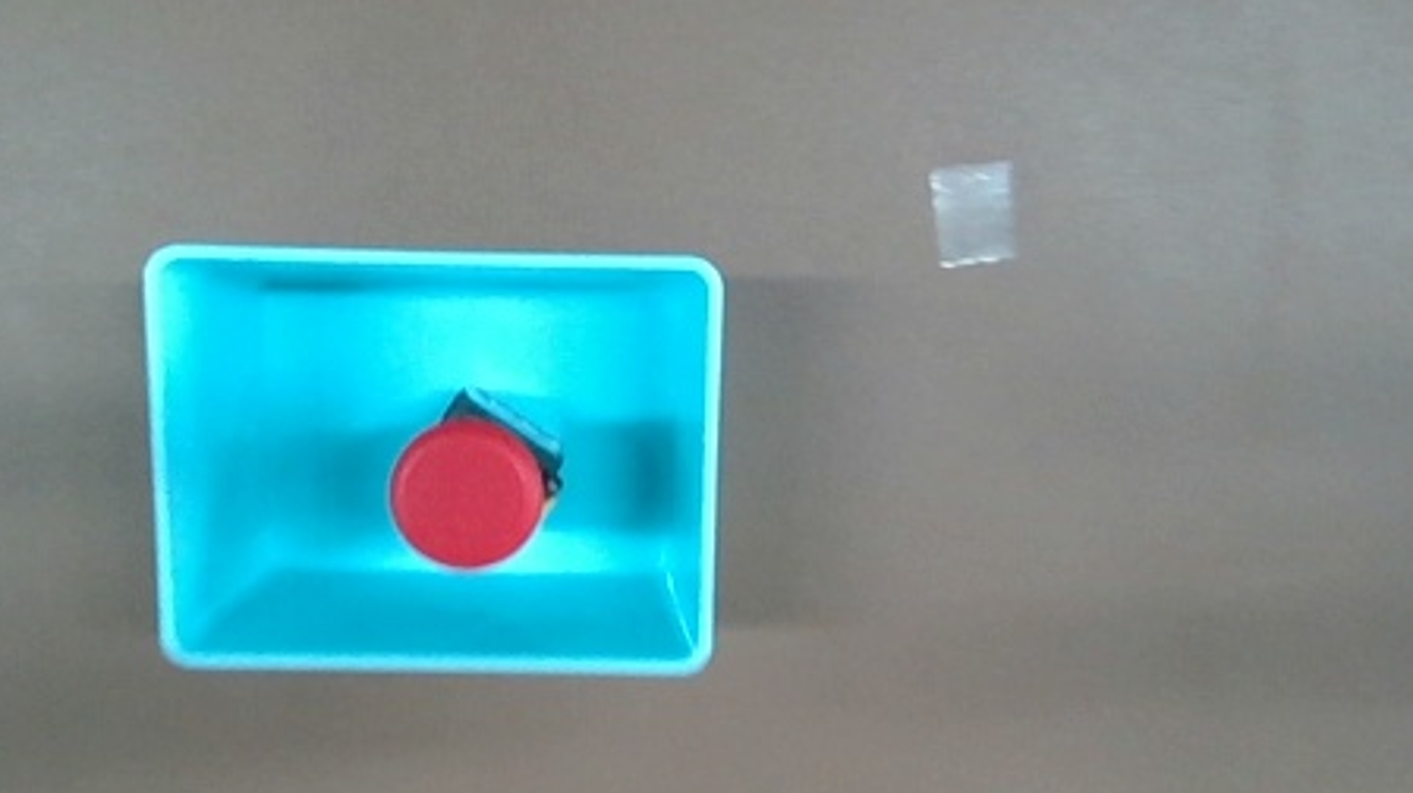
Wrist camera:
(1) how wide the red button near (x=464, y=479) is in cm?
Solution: 3.7
